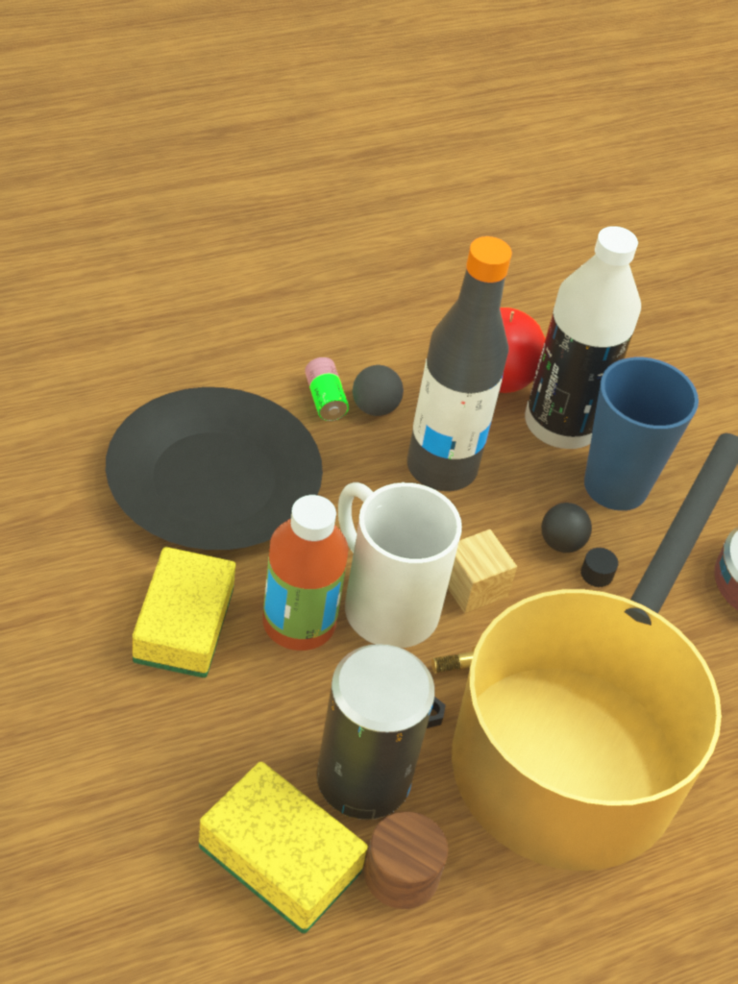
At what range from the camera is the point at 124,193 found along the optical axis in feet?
4.778

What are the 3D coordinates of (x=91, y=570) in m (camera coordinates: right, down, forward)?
(-0.209, 0.059, 1.170)

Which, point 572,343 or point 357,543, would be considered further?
point 572,343

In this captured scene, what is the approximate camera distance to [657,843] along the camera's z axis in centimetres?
107.4

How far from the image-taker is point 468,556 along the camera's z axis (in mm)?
1169

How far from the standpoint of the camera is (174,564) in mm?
1141

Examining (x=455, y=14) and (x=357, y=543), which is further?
(x=455, y=14)

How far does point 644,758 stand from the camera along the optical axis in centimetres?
111.3

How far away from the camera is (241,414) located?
1.274 metres

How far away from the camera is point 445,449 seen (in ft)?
4.014

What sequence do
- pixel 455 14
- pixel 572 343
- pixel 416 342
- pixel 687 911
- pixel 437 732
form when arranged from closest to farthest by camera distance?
pixel 687 911 → pixel 437 732 → pixel 572 343 → pixel 416 342 → pixel 455 14

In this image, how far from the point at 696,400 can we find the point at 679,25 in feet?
2.370

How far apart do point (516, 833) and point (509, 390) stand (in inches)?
16.55

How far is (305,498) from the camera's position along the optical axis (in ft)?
3.520

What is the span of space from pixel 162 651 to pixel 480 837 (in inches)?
10.16

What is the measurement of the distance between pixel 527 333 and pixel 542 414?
0.069 meters

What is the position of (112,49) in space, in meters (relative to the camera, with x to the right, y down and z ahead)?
(-0.264, -0.457, 1.602)
